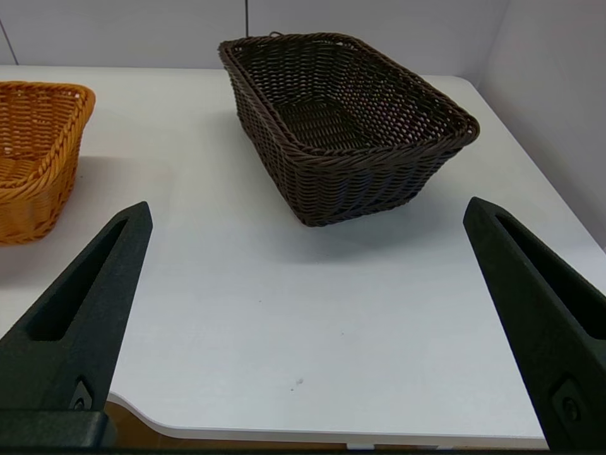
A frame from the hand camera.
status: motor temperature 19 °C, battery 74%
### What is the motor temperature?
19 °C

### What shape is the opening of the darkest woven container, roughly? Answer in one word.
Rectangular

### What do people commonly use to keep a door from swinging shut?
A doorstop

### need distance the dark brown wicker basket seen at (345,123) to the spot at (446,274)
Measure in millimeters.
Approx. 267 millimeters

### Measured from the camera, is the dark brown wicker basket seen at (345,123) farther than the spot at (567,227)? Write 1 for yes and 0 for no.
1

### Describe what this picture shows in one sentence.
Two empty wicker baskets, one dark brown and one orange-brown, sit on a white table in front of a gripper's two dark fingers.

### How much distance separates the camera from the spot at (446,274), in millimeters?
Approx. 373 millimeters

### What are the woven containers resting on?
They are resting on a white tabletop.

